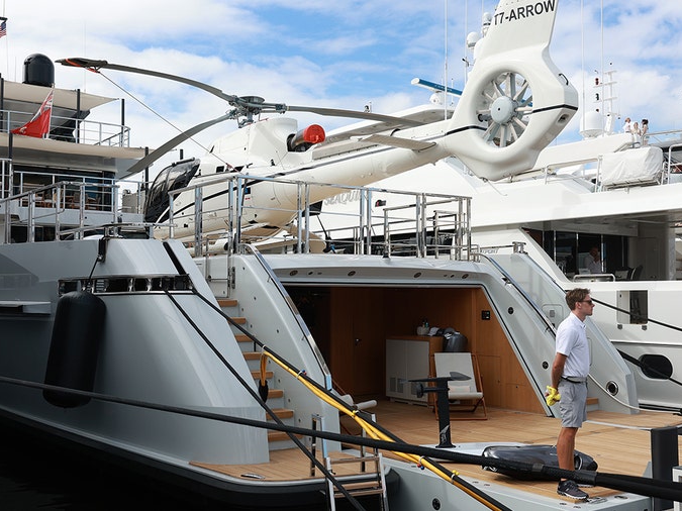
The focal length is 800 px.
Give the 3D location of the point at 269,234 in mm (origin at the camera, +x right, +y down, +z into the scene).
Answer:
(-1149, -332, 12791)

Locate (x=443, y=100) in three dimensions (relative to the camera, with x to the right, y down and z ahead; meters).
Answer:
(2.43, -3.70, 19.17)

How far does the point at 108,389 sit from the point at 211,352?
137 centimetres

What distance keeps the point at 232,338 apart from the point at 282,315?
2.16 feet

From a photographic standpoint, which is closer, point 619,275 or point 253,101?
point 253,101

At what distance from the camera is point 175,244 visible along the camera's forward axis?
7231mm

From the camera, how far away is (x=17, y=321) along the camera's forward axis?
8.51 m

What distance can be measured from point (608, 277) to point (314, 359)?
648 centimetres

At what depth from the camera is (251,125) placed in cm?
1303

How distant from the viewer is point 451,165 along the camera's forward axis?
1592 centimetres

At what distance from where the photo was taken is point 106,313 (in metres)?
7.19

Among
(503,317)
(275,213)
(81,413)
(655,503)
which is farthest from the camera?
(275,213)

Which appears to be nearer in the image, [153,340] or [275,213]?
[153,340]

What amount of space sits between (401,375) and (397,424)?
1.64 m

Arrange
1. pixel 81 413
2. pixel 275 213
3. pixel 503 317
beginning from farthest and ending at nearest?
pixel 275 213, pixel 503 317, pixel 81 413

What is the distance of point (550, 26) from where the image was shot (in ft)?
32.3

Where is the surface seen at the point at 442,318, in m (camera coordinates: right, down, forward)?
(1.31, 0.82, 10.42)

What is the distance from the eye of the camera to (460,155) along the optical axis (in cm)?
1068

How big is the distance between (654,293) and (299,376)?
23.0 feet

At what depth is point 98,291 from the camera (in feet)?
24.0

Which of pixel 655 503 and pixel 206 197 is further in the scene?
pixel 206 197

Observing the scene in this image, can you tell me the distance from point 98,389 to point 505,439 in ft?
12.8

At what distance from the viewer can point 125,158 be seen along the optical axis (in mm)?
14466
